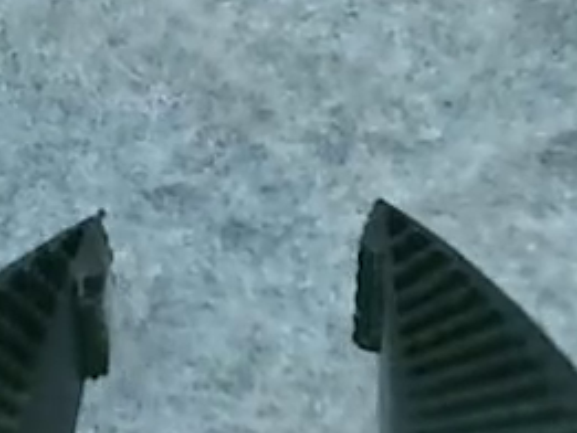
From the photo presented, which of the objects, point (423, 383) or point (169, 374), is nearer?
point (423, 383)

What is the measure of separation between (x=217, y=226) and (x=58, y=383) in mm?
40

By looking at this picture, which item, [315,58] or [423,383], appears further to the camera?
[315,58]

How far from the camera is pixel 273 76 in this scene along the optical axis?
0.464 feet

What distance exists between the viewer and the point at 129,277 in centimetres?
14.5

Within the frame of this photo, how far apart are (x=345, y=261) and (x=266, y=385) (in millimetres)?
21

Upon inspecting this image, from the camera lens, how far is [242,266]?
14.4 cm

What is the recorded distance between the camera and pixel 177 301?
145 mm

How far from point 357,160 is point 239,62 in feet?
0.070

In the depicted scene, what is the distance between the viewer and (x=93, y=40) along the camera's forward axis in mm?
143

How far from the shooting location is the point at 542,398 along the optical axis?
0.324ft

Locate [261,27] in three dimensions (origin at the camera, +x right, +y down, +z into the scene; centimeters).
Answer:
(-0.4, -2.7, 14.1)

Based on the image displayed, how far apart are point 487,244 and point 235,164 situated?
3.6 cm

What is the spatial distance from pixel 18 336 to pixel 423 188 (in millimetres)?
61

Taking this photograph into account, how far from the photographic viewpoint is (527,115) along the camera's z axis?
13.9cm

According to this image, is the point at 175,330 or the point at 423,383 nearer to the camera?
the point at 423,383

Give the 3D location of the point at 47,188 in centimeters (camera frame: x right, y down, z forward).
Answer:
(-3.6, -0.4, 14.5)

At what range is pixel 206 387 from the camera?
0.145 metres

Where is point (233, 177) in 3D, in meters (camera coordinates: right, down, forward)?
(-0.008, -0.005, 0.143)

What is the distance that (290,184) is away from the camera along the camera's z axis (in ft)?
0.467
